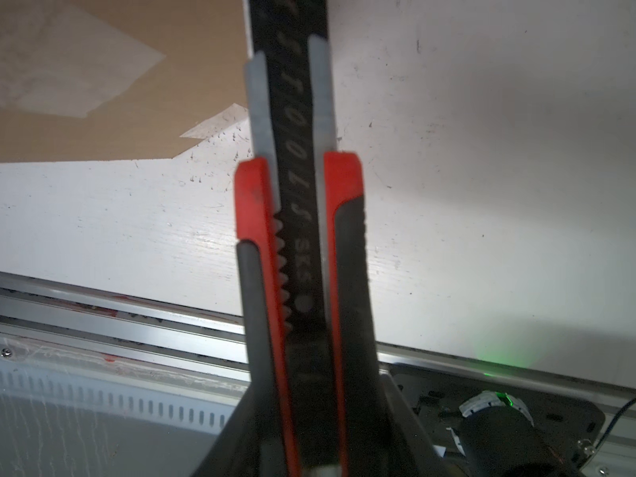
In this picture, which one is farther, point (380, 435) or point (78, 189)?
point (78, 189)

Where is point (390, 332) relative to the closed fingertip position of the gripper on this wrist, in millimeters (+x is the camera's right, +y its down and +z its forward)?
(67, 32, 153)

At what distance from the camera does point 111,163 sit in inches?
8.98

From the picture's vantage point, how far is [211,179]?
0.738ft

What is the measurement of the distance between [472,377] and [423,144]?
20.7 centimetres

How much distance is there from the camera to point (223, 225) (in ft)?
0.770

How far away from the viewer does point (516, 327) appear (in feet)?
0.778

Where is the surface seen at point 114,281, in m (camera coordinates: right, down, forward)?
(-0.193, 0.038, 0.257)

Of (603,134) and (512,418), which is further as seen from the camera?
(512,418)

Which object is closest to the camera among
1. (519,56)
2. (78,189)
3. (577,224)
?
(519,56)

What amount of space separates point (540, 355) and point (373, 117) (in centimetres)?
25.0

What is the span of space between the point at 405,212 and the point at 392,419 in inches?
6.89

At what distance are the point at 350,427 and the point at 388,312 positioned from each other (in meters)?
0.192

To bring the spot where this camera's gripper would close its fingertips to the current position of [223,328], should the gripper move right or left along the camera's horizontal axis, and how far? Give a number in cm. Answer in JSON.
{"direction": "left", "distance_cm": 9.1}

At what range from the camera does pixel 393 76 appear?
195mm

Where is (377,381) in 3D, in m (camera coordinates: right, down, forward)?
(0.014, 0.030, 0.061)

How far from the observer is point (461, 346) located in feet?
0.807

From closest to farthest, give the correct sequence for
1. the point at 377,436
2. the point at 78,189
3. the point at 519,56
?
the point at 377,436 < the point at 519,56 < the point at 78,189

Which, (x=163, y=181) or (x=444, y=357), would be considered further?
(x=444, y=357)

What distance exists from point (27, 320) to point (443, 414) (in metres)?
0.421

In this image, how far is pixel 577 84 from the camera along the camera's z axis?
0.186 m

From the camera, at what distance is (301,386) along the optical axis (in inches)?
2.44

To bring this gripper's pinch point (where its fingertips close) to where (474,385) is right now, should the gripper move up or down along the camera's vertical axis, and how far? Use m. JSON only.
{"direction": "down", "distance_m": 0.077}

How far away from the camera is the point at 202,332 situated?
266mm

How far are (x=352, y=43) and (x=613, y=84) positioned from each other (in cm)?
18.8

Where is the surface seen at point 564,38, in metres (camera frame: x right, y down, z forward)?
(0.171, -0.130, 0.180)

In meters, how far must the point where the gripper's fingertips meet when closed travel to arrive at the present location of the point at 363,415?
0.037
